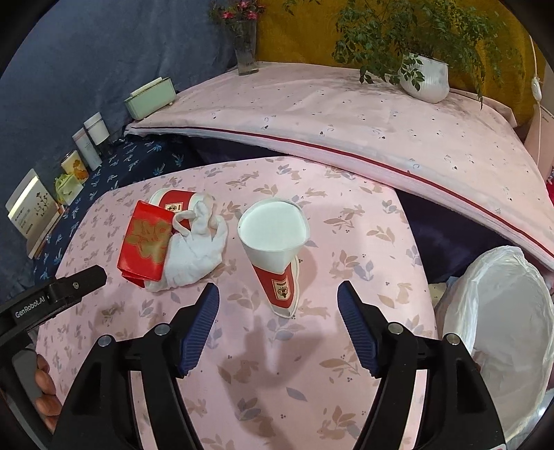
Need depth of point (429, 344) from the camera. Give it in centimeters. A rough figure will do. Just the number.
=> 7
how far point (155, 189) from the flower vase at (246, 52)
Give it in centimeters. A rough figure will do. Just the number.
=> 82
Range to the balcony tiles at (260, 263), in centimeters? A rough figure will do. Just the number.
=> no balcony tiles in this image
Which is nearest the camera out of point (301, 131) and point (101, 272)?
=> point (101, 272)
